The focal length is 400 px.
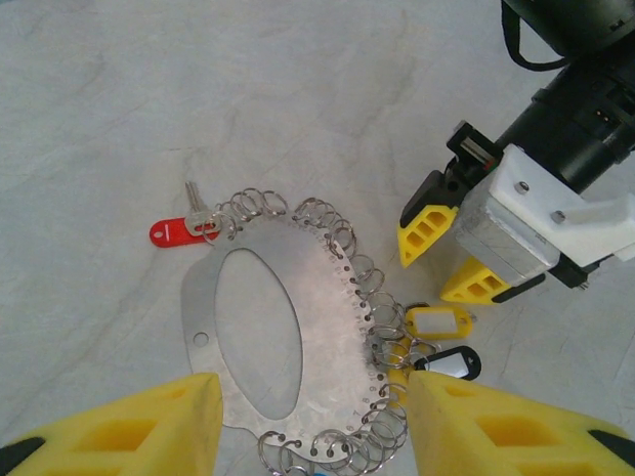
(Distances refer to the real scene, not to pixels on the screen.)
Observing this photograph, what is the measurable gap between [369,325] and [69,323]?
0.614 feet

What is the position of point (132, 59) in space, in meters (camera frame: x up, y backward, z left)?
(0.167, -0.371, 0.173)

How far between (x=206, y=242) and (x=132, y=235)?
51 mm

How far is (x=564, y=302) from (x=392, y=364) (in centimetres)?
15.2

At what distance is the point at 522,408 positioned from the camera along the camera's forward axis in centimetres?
7.1

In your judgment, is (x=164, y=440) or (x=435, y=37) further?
(x=435, y=37)

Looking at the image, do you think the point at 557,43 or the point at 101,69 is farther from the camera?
the point at 101,69

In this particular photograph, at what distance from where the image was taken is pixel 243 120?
0.35 metres

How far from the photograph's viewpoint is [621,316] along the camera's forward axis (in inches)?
12.06

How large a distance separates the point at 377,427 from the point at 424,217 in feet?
0.42

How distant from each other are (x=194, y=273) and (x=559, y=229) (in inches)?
8.31

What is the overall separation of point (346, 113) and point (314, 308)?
7.87 inches

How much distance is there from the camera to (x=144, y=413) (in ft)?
0.23

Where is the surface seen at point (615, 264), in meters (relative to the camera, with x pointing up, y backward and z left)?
(-0.022, -0.333, -0.246)

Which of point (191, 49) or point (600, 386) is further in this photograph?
point (191, 49)

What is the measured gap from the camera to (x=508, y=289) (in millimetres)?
252

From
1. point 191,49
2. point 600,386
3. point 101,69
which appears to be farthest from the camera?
point 191,49

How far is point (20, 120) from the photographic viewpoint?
0.31m

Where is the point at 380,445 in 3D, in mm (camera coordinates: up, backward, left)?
(-120, -231, -36)

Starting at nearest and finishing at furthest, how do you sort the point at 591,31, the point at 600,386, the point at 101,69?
the point at 591,31 < the point at 600,386 < the point at 101,69

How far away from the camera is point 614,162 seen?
8.56 inches

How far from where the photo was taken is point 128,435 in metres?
0.07

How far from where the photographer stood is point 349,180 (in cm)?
33.4
